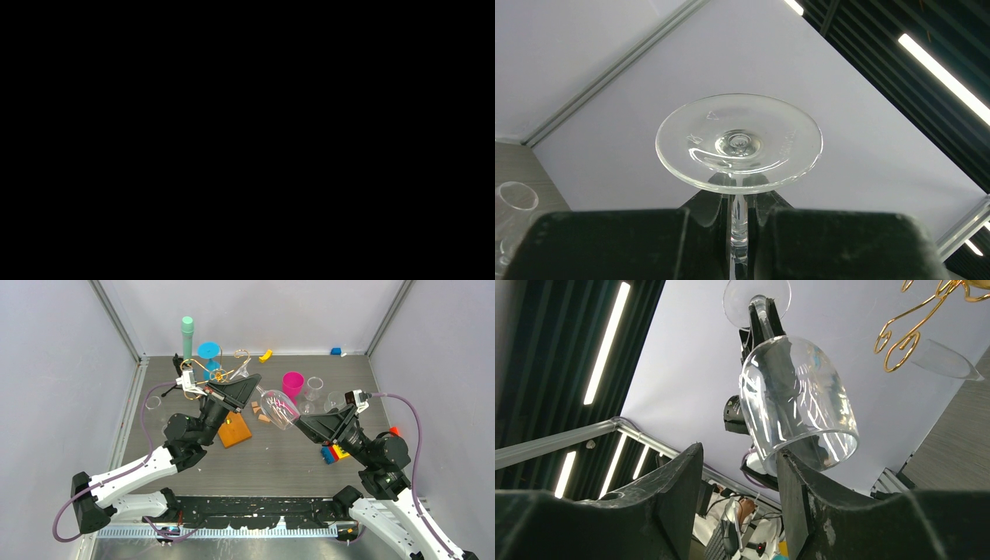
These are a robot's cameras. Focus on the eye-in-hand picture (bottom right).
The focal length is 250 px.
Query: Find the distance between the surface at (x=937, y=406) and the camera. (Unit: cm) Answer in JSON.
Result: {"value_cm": 74.0}
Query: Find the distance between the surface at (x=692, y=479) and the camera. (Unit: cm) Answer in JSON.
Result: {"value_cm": 11.5}
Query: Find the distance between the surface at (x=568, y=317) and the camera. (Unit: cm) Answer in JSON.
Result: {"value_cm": 185.4}
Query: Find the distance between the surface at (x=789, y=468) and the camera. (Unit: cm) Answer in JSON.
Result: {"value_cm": 10.4}
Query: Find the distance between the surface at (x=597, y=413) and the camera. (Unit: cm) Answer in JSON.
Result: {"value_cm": 258.0}
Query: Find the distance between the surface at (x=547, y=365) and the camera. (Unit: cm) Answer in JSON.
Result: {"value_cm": 189.1}
